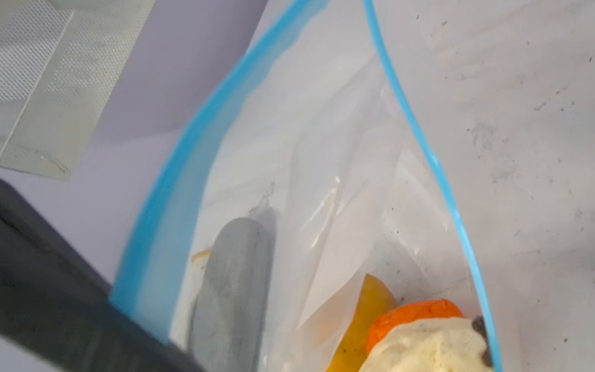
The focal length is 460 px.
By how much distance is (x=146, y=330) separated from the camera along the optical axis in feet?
0.330

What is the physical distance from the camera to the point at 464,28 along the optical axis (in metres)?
0.340

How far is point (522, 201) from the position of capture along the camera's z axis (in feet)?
0.844

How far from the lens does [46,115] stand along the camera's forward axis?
17.98 inches

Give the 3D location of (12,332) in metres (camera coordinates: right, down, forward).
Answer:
(-0.043, 0.022, 0.090)

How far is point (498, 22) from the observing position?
0.315 meters

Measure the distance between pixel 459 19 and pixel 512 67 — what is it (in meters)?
0.075

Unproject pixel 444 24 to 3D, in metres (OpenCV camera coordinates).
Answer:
(0.122, -0.125, 0.360)

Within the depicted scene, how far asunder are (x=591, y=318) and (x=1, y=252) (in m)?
0.232

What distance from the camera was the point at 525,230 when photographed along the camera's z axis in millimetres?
251

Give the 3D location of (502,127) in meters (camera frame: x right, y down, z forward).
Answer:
(0.137, -0.037, 0.285)

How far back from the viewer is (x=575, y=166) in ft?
0.775

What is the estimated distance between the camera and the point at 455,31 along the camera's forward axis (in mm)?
348

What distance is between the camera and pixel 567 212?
23.2 cm
